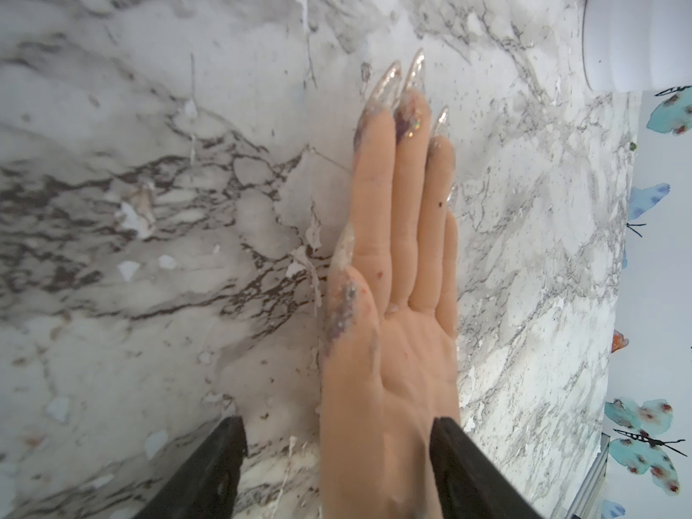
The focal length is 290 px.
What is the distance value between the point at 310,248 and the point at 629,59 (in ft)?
1.08

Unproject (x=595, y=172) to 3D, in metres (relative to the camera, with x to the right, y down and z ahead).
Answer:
(0.282, -0.092, 0.344)

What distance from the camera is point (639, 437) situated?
22.23 inches

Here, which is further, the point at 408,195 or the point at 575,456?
the point at 575,456

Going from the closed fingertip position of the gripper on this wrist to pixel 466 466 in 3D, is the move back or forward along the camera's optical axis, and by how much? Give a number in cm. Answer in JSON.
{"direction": "back", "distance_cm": 2.3}

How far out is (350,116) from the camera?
0.12 m

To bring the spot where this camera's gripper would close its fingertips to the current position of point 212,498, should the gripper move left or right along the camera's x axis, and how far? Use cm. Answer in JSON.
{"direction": "left", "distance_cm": 3.0}

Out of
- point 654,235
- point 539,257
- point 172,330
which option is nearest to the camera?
point 172,330

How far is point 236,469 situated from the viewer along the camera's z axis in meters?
0.09

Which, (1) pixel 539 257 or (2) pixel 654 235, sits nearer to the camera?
(1) pixel 539 257

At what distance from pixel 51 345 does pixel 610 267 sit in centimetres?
59.8

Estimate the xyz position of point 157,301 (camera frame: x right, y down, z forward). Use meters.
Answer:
(-0.052, 0.011, 0.078)

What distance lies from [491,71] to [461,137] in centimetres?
5.0

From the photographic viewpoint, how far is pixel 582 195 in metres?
0.32

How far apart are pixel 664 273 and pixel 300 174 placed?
699 millimetres

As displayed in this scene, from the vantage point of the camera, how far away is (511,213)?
0.22 m

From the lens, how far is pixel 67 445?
2.68 inches

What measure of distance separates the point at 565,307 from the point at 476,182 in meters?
0.23

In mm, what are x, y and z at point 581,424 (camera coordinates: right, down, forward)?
(345, 227, 437)

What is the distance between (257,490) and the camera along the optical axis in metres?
0.10

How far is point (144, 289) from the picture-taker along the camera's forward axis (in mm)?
76

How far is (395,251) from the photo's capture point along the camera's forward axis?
10.0 cm

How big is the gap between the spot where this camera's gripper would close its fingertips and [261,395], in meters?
0.03

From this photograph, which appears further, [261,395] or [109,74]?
[261,395]

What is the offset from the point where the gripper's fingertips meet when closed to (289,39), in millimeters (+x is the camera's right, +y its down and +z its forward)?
(-15, -120, 2)

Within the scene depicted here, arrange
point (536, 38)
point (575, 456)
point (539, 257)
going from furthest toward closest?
1. point (575, 456)
2. point (539, 257)
3. point (536, 38)

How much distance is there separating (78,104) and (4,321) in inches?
1.89
